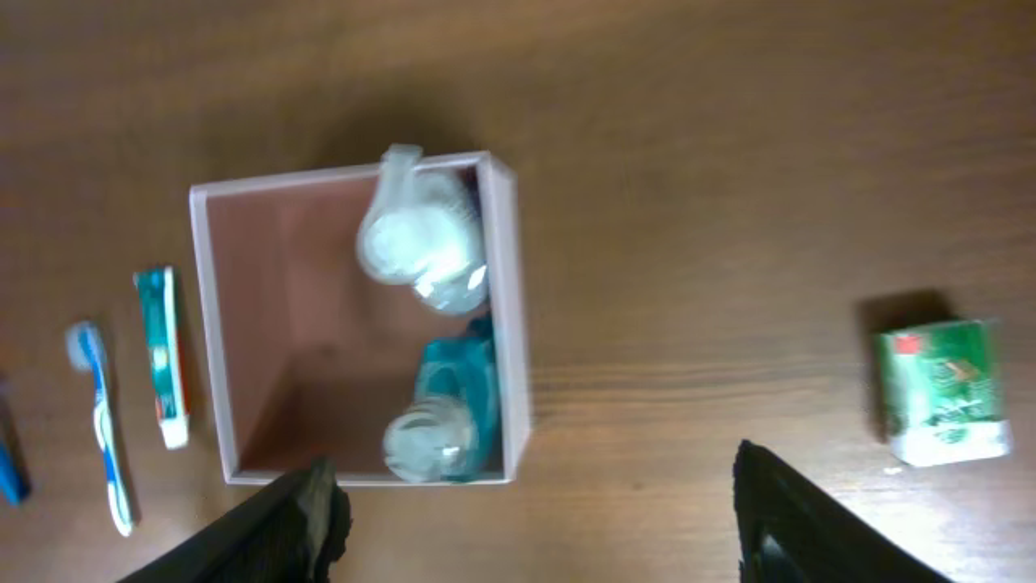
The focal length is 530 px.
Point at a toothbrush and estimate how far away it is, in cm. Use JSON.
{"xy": [84, 342], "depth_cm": 44.8}
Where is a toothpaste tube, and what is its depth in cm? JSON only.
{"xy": [156, 280], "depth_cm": 43.4}
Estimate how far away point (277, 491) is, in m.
0.077
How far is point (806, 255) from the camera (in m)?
0.356
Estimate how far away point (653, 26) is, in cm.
36.1
